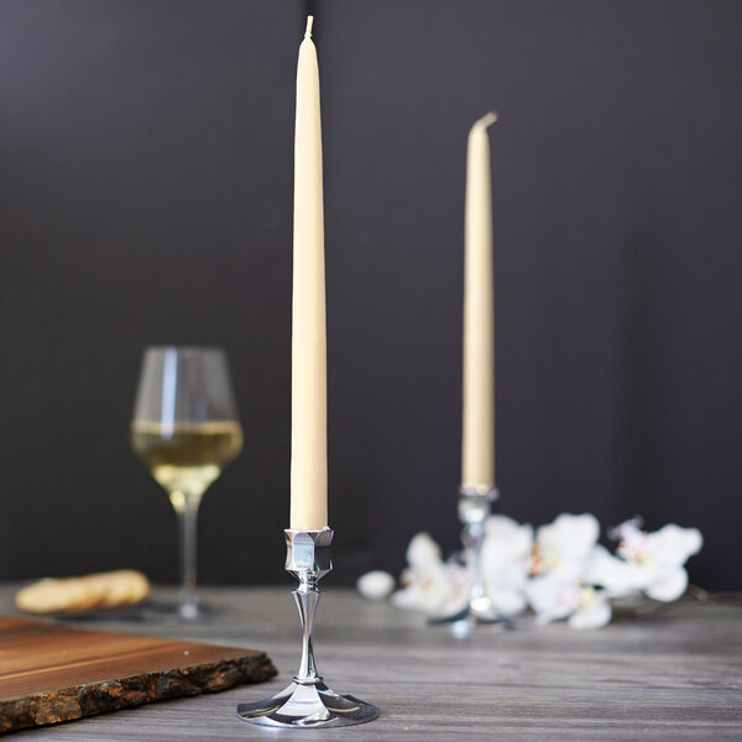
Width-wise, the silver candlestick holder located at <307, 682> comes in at 7.8 centimeters.
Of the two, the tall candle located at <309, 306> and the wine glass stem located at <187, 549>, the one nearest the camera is the tall candle.
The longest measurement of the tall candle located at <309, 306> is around 28.8 centimeters.
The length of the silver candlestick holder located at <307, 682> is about 11.2 centimeters.
